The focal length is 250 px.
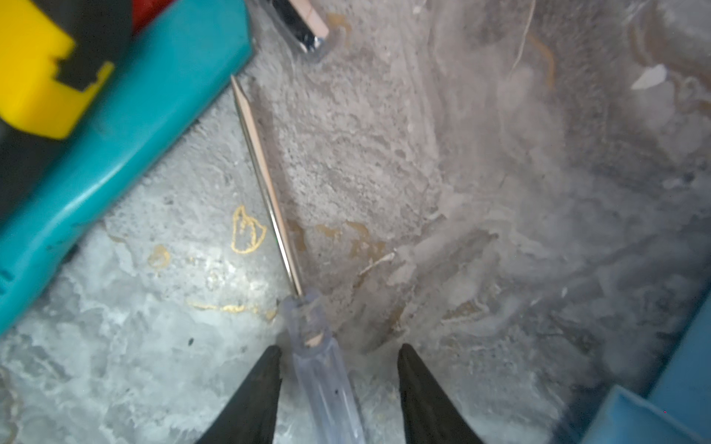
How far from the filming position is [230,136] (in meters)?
0.088

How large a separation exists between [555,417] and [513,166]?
0.102 m

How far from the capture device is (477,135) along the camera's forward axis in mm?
90

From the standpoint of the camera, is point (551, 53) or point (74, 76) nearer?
point (74, 76)

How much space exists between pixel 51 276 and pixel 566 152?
190 mm

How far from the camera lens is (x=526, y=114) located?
0.295 ft

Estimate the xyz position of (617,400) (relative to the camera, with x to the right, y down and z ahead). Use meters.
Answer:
(0.105, 0.064, 0.093)

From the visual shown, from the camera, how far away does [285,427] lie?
102 millimetres

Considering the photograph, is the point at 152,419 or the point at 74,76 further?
the point at 152,419

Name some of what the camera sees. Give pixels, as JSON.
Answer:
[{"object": "clear-handled screwdriver", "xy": [323, 376]}]

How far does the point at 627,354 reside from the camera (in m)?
0.102

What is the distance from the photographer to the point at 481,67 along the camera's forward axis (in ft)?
0.288

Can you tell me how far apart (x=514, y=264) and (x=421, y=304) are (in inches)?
1.55

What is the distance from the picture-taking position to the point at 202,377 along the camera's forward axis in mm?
98

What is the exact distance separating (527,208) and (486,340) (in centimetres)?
5.1

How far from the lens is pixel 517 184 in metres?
0.093

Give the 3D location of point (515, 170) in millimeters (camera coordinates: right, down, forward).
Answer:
(66, -17, 92)
